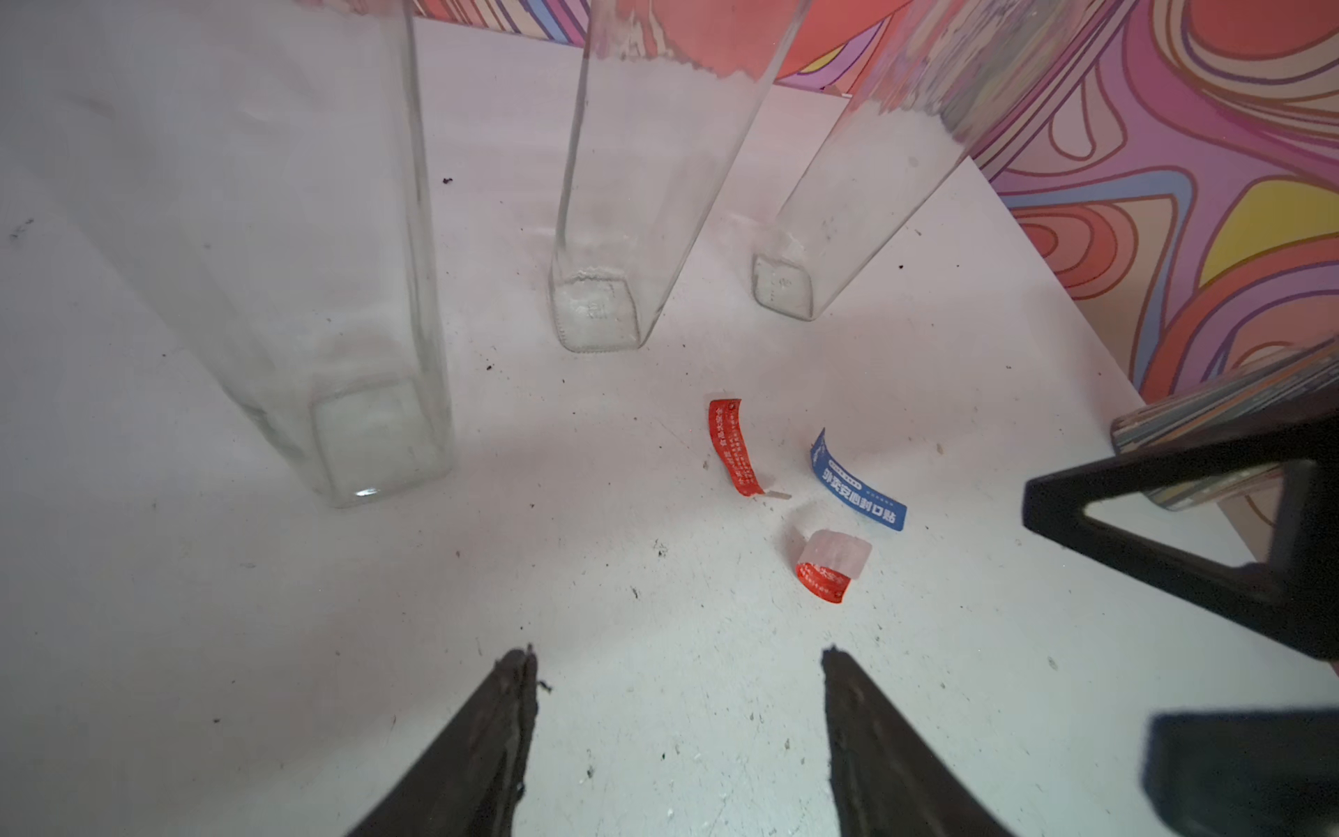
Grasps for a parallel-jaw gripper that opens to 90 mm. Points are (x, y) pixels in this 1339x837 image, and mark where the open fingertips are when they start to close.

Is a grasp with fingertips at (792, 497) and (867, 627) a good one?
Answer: No

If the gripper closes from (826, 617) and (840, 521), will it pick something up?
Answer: Yes

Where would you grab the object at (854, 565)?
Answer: [[817, 633], [842, 506]]

